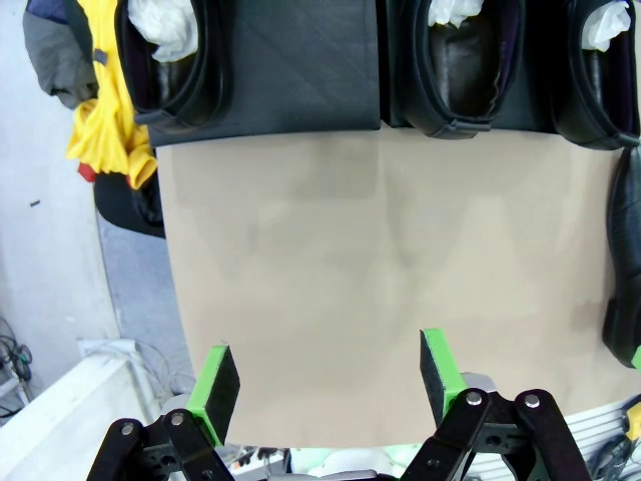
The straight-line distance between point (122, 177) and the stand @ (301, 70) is 0.743 m.
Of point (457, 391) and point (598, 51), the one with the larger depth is point (598, 51).
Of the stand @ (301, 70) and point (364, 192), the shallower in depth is the stand @ (301, 70).
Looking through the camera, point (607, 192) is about 0.340 m away.
